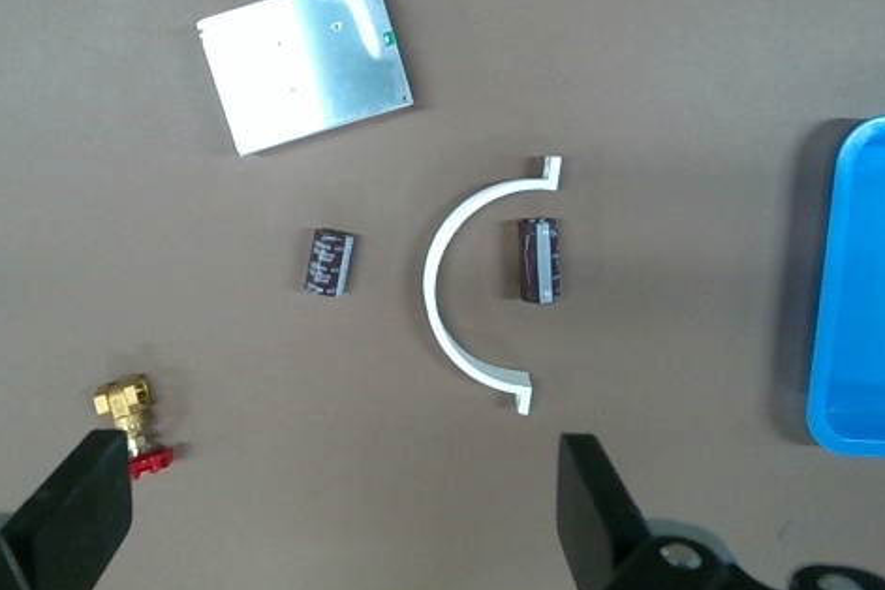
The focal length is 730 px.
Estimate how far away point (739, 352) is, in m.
0.582
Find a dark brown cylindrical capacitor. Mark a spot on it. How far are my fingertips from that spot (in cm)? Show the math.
Where the fingertips would meet: at (343, 473), depth ≈ 16.4 cm
Dark brown cylindrical capacitor: at (536, 232), depth ≈ 53.6 cm
Ahead = object depth - fingertip depth = 53.6 - 16.4 = 37.2 cm
Right of the fingertips ≈ 11.8 cm
Down from the fingertips ≈ -3.7 cm
Straight-line distance = √(ahead² + right² + down²) = √(37.2² + 11.8² + (-3.7)²) = 39.2 cm
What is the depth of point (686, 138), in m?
0.562
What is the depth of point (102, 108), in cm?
55.3
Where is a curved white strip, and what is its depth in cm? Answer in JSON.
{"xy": [502, 378], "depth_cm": 56.2}
